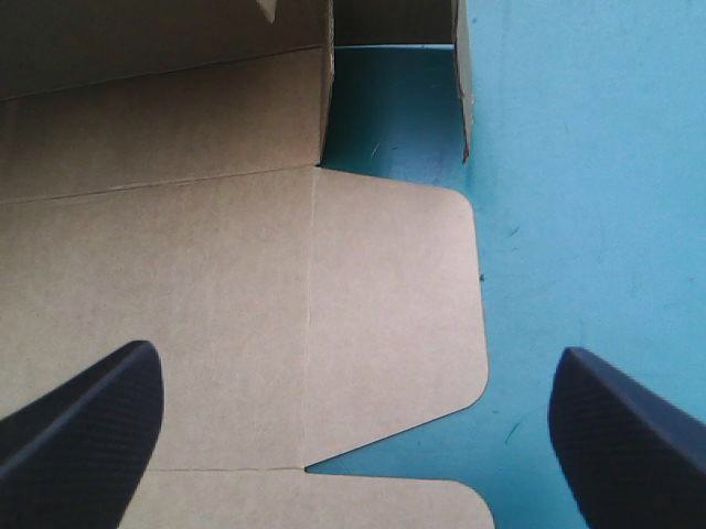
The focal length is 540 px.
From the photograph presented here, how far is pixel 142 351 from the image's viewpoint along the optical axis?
0.367 feet

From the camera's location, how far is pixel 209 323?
29.1cm

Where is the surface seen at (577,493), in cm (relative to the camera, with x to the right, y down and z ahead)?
(4.5, 5.1, 11.0)

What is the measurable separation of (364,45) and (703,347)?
0.783 ft

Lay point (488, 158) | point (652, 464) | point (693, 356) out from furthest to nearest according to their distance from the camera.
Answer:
point (488, 158) → point (693, 356) → point (652, 464)

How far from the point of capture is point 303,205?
0.992 ft

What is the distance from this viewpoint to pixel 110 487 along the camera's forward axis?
100 mm

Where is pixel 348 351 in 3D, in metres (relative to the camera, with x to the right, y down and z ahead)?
(-0.001, 0.055, 0.266)

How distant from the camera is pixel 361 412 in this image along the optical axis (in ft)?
0.830

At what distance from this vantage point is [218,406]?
272 millimetres

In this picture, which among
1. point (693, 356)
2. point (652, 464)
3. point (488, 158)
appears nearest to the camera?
point (652, 464)

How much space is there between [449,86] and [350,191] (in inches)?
3.27

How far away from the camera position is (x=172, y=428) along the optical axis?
0.898 ft

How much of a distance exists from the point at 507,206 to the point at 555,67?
0.282 feet

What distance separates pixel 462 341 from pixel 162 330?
0.160 meters

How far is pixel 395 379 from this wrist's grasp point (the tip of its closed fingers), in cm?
13.8

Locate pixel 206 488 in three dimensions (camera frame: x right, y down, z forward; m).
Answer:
(-0.067, 0.117, 0.257)

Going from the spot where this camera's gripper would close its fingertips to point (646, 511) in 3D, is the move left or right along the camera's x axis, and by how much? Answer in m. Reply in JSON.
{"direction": "right", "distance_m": 0.046}

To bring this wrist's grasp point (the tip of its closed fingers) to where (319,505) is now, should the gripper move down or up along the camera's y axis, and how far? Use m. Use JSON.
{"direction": "down", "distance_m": 0.085}

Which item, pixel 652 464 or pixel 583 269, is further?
pixel 583 269

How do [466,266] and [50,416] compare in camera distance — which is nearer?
[50,416]

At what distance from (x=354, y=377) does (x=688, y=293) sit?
152mm

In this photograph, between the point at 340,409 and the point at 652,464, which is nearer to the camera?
the point at 652,464

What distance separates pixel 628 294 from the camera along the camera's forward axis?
24.4cm

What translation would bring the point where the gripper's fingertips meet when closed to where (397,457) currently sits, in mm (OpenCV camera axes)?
(19, 65, 119)

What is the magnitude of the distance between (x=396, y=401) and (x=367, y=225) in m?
0.091

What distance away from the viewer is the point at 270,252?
0.974ft
